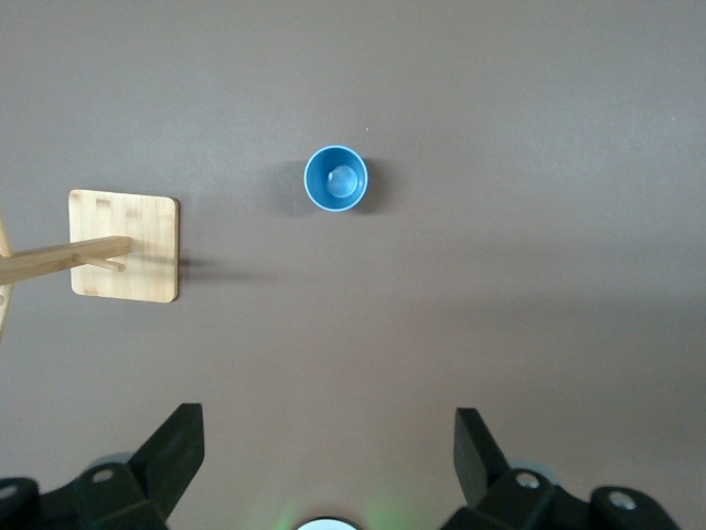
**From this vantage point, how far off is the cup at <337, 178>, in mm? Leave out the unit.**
621

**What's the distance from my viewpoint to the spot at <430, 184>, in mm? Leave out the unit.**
620

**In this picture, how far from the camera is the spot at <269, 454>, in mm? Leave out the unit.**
699

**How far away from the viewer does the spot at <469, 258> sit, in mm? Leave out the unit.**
637

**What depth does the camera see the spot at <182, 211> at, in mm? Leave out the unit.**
635

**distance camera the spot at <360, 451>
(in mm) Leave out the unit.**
693

